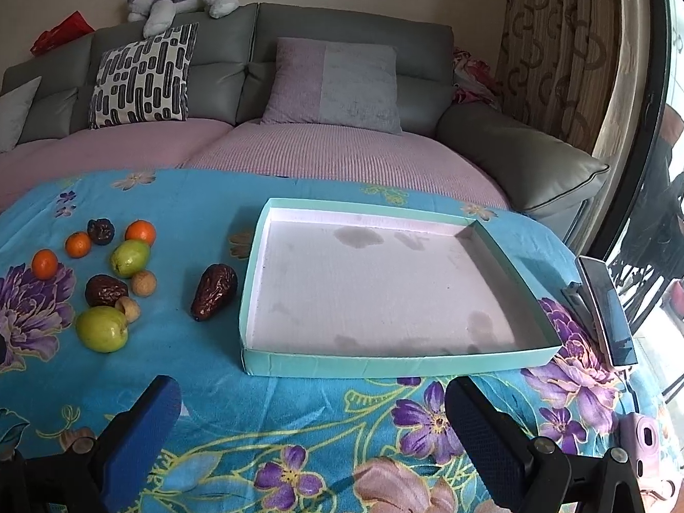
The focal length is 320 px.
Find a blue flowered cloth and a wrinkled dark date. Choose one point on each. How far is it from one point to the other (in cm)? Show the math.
Blue flowered cloth: at (282, 488), depth ≈ 16.5 cm
Wrinkled dark date: at (216, 289), depth ≈ 26.5 cm
Difference in the image plane ≈ 13.8 cm
Depth difference = 26.5 - 16.5 = 10.0 cm
Total distance = √(difference in the image plane² + depth difference²) = √(13.8² + 10.0²) = 17.0 cm
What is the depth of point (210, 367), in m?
0.229
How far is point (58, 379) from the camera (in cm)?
19.2
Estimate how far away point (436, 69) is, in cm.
93.6
